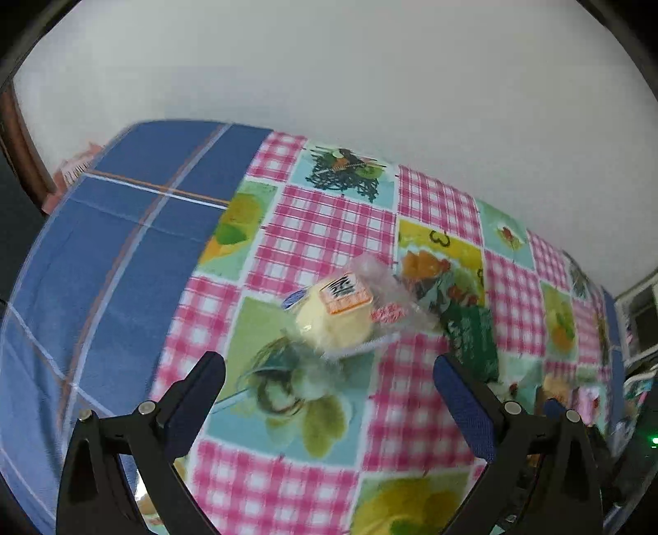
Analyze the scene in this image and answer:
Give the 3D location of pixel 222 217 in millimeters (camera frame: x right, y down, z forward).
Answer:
(-102, -63, 224)

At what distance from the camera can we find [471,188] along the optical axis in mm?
307

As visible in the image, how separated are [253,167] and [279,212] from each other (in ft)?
0.240

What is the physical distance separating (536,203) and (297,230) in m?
0.376

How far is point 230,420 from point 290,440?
46mm

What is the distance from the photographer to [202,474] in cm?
13.0

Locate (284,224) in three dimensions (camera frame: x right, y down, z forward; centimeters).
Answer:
(-4.0, -5.5, 23.1)

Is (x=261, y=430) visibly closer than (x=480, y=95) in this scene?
Yes

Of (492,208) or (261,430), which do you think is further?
(492,208)

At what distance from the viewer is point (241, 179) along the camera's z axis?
24.7 centimetres

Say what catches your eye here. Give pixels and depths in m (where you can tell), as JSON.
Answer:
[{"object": "clear wrapper", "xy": [335, 315]}, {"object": "blue checked cloth", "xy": [123, 255], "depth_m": 0.188}]

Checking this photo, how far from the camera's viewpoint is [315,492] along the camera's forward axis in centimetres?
14.1

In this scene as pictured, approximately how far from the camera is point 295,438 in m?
0.159

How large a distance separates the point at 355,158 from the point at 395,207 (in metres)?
0.084

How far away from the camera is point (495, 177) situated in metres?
0.281

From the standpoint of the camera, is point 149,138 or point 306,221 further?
point 149,138

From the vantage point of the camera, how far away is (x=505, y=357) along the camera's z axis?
0.218 m

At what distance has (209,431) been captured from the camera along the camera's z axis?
14.7 centimetres
